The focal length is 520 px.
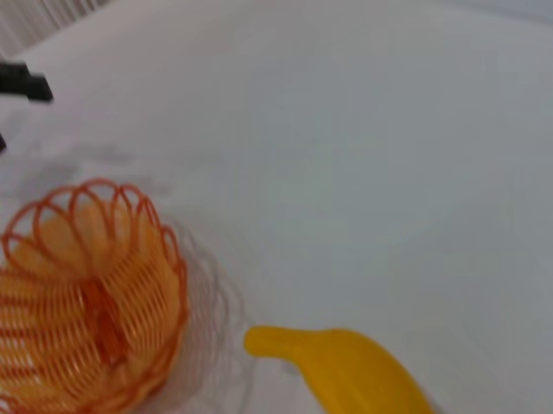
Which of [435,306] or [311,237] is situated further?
[311,237]

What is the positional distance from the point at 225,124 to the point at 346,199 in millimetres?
154

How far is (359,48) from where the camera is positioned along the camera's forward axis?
471 mm

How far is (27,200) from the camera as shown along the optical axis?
0.450 m

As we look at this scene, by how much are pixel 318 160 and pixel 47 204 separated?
19.4 centimetres

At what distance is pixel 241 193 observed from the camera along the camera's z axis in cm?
37.5

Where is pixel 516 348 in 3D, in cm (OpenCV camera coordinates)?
(10.7, 6.4, 24.0)

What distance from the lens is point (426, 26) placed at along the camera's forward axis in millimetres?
465

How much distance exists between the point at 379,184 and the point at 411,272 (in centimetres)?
7.5

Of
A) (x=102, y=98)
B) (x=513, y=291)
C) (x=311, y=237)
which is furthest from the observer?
(x=102, y=98)

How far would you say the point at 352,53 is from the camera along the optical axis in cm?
46.8

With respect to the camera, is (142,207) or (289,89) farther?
(289,89)

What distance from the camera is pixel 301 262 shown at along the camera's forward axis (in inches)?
12.30

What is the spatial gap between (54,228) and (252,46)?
27.8cm

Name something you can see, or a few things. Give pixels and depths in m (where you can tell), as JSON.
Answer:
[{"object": "basket", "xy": [86, 293], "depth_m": 0.343}, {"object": "banana", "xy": [350, 366]}]

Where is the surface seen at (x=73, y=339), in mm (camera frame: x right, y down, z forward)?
(-125, 79, 316)

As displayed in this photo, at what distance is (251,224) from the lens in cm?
34.9

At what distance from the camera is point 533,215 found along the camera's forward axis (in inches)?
11.38
